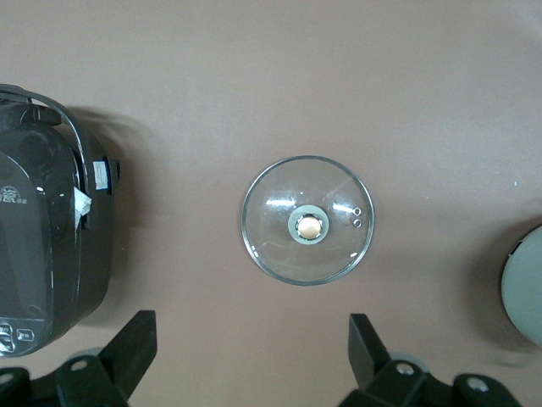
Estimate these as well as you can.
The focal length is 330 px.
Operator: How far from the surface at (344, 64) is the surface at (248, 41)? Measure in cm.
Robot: 17cm
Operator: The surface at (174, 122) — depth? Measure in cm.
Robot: 59cm
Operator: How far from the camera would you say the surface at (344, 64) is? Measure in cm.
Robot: 57cm
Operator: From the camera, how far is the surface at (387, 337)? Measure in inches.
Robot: 25in
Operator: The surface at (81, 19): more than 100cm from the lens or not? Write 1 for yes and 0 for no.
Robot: 0
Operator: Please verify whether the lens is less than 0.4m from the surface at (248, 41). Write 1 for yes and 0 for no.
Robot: 0
